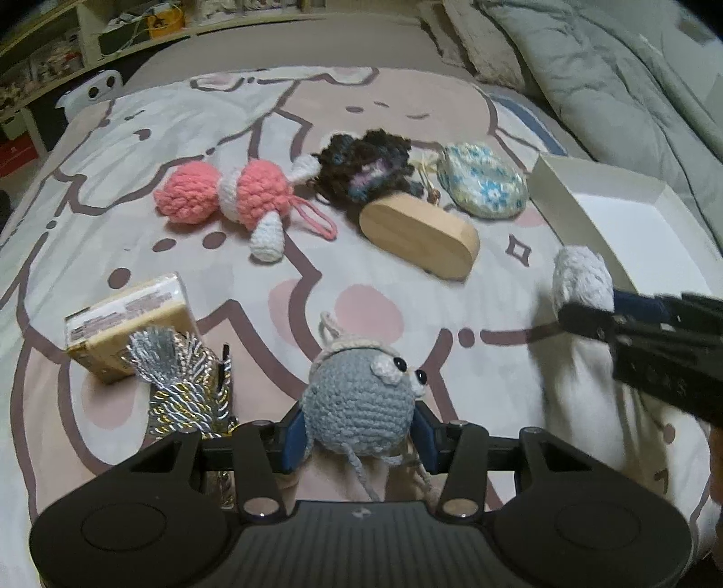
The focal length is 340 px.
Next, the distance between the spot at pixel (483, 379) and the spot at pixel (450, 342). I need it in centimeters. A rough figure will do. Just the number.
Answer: 3
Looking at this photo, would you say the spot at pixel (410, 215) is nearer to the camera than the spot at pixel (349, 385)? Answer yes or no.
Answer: No.
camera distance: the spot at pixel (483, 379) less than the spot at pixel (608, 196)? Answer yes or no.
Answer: Yes.
